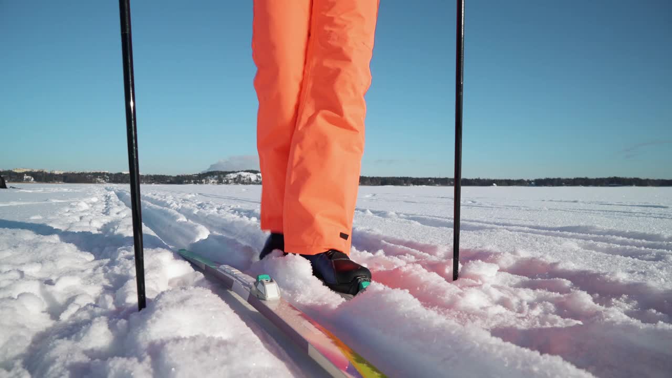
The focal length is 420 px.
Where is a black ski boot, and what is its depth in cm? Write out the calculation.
Position in the image: (339, 272)
Edge pixels: (300, 255), (367, 285)
Size in the image = sqrt((367 - 300)^2 + (285 - 255)^2) = 73 px
True size ≈ 18.5 cm
Depth = focal length * true size / size in the image = 420 * 18.5 / 73 = 106.4 cm
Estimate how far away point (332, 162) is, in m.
1.153
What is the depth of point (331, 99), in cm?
117.1
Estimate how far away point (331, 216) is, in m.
1.161
